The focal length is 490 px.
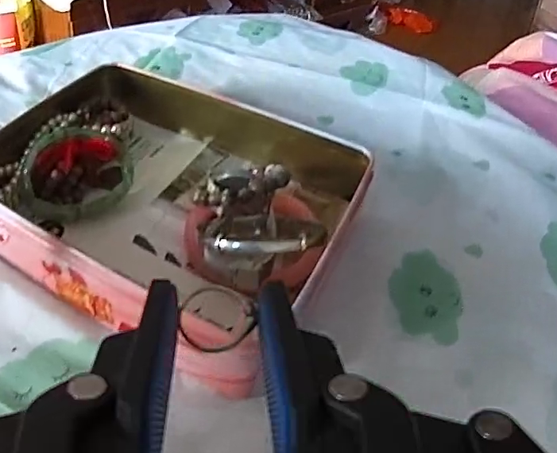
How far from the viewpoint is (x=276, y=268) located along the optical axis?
0.248m

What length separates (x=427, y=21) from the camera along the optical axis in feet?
7.199

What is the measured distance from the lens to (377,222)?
0.307 metres

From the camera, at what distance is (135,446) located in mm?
69

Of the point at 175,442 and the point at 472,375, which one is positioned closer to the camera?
the point at 175,442

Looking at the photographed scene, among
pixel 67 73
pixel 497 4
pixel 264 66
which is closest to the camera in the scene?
pixel 67 73

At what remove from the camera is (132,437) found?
7.0 centimetres

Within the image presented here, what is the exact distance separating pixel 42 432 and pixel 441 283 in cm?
24.7

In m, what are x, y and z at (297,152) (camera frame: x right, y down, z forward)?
(0.012, -0.046, 0.304)

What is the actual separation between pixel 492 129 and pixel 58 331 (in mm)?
365

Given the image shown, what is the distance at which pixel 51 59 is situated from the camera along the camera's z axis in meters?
0.381

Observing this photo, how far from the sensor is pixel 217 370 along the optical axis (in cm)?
20.1

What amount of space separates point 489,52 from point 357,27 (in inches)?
30.59

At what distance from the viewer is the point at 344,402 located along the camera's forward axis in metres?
0.077

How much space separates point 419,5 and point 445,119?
2.528m

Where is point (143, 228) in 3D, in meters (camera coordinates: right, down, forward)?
(-0.078, 0.002, 0.275)

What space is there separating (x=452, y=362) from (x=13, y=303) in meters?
0.227

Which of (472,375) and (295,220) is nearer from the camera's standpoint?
(472,375)

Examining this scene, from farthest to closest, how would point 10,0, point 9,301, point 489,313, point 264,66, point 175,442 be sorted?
1. point 10,0
2. point 264,66
3. point 489,313
4. point 9,301
5. point 175,442

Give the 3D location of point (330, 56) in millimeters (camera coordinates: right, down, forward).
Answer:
(52, -162, 447)

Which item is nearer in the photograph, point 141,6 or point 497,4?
point 141,6

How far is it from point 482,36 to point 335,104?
246.4 cm

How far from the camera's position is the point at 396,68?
446mm
